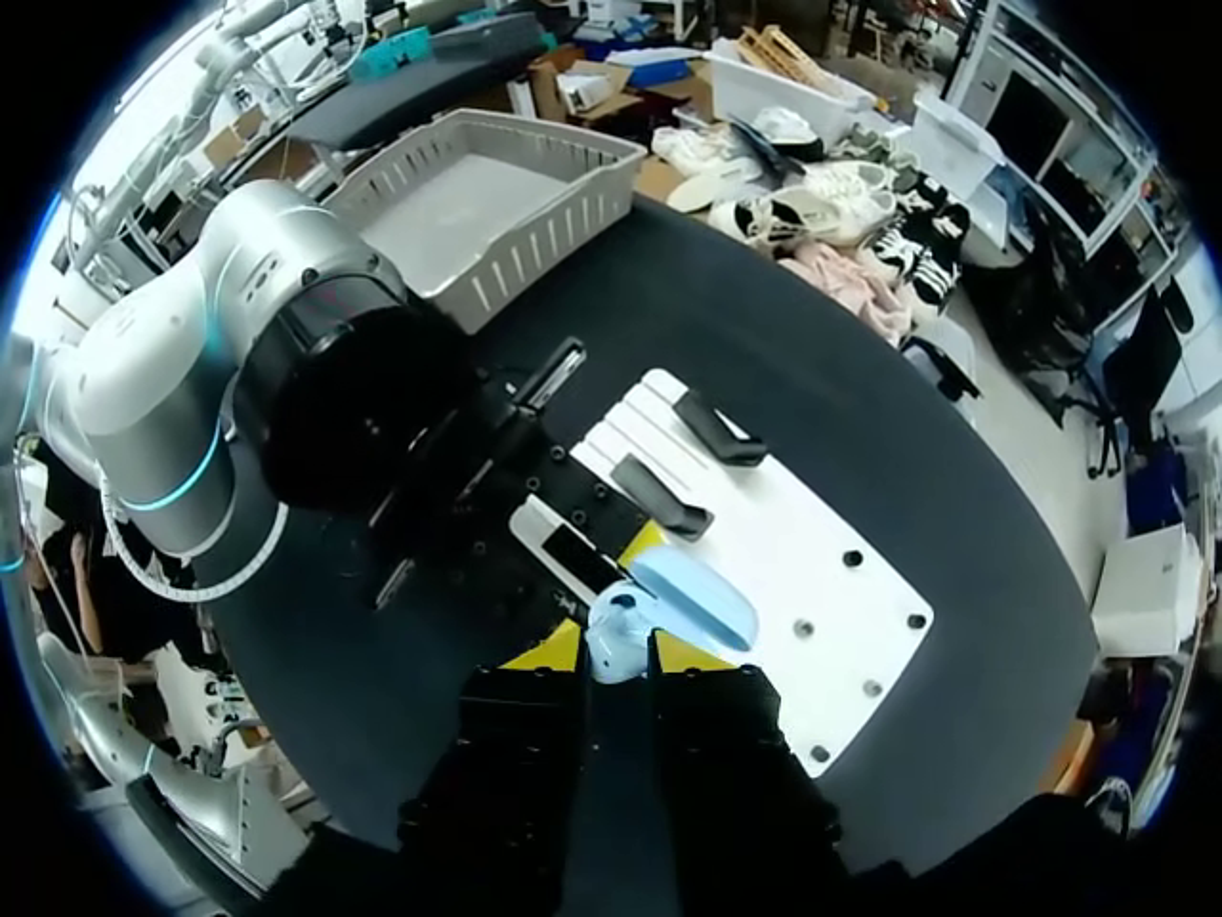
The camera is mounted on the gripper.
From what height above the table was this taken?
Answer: The camera is 271 mm above the table.
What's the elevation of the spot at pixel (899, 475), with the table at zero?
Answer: Relative to the table, the height of the spot at pixel (899, 475) is 0 mm.
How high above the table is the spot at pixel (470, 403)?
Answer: The spot at pixel (470, 403) is 147 mm above the table.
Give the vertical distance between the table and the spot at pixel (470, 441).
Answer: The spot at pixel (470, 441) is 144 mm above the table.
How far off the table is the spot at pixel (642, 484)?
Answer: Relative to the table, the height of the spot at pixel (642, 484) is 33 mm.
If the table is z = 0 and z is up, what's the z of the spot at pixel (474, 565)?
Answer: Relative to the table, the height of the spot at pixel (474, 565) is 133 mm.
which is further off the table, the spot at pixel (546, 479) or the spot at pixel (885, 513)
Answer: The one that's higher is the spot at pixel (546, 479).
